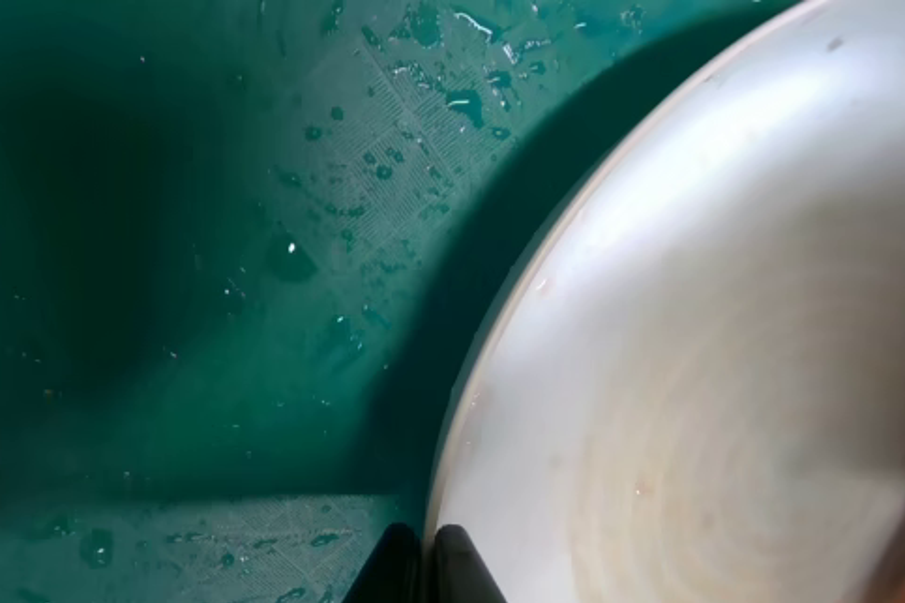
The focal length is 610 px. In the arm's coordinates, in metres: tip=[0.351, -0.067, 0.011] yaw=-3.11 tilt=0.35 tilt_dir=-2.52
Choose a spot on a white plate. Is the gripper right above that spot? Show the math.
White plate: pixel (677, 478)
Where the gripper would land: (396, 506)
Error right in the picture ≈ 0.058 m
Error up in the picture ≈ -0.002 m
Picture right, in the arm's axes = (cos(yaw), sin(yaw)) = (cos(-3.11), sin(-3.11)) = (-1.000, -0.032)
Picture up, in the arm's axes = (-sin(yaw), cos(yaw)) = (0.032, -1.000)
Move = error right · picture right + error up · picture up = 0.058 · (-1.000, -0.032) + (-0.002) · (0.032, -1.000) = (-0.058, 0.000) m
Target = tip + move = (0.351, -0.067) + (-0.058, 0.000) = (0.293, -0.067) m
Distance to move = √((-0.058)² + 0.000²) = 0.058 m
Lined up (within 0.02 m)? 0.058 ≥ 0.02, so no
